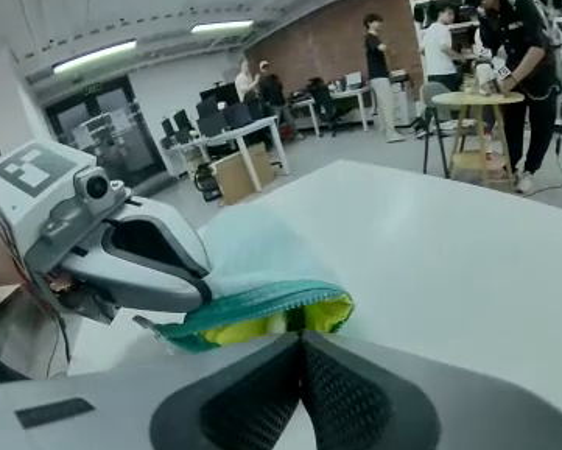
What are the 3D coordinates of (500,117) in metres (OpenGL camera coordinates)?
(1.439, 0.710, -1.096)

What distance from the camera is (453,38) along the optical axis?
85.54 inches

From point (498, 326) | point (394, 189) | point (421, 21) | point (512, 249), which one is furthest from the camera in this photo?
point (421, 21)

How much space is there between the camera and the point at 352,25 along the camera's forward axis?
334.1 centimetres

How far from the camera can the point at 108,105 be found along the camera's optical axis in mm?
4182

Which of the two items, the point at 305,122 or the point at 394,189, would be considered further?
the point at 305,122

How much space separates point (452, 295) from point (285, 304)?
0.148 metres

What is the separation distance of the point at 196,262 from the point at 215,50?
6.683 m

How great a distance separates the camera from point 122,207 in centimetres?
18.1

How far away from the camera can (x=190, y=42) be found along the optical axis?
4231 mm

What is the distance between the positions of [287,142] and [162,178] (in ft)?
9.950

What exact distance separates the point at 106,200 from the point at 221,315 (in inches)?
5.18

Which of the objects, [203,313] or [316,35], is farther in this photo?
[316,35]

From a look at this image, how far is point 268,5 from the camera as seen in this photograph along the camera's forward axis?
3.621m

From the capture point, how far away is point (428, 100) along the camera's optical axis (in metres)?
1.564

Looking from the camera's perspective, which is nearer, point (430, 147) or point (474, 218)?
point (474, 218)

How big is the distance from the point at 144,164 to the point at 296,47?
4284mm

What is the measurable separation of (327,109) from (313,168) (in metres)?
1.768

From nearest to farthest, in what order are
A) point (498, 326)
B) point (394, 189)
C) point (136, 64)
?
point (498, 326)
point (394, 189)
point (136, 64)

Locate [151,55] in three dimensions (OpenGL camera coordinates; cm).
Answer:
(-278.1, 352.1, -400.5)

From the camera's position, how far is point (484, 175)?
3.794ft

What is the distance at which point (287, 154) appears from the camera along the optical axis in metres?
4.030

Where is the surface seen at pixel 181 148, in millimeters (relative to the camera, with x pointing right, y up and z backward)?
(-1701, 1279, -3764)
